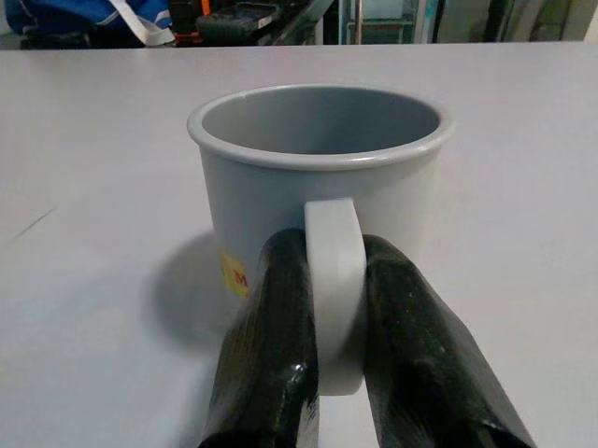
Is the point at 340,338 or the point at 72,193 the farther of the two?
the point at 72,193

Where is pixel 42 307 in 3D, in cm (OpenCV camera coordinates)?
(-12.1, 4.1, 17.7)

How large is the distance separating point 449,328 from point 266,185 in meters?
0.058

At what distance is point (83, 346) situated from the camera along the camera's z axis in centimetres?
15.8

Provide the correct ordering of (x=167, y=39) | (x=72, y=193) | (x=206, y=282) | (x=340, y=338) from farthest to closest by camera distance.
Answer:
1. (x=167, y=39)
2. (x=72, y=193)
3. (x=206, y=282)
4. (x=340, y=338)

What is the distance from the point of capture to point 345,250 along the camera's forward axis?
2.95 inches

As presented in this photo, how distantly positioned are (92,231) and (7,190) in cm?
10.0

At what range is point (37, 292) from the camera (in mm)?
186

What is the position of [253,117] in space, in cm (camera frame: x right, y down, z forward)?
(-1.9, -4.4, 15.9)

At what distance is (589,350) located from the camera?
0.147 metres

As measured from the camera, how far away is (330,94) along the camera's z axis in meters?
0.164

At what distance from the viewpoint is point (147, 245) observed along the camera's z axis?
0.683 feet

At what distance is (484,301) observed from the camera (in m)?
0.170

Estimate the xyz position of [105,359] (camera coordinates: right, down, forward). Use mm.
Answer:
(-78, 56, 151)

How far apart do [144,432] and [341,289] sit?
0.101 metres

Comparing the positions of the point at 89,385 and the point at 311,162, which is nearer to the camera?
the point at 311,162

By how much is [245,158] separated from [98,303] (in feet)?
0.411

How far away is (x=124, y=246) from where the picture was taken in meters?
0.209

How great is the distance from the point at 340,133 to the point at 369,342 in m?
0.118

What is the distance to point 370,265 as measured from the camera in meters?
0.074

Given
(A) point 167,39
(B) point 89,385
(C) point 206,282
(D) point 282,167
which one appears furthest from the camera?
(A) point 167,39

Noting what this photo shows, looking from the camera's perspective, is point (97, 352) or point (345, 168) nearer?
point (345, 168)

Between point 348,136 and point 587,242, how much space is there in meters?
0.140
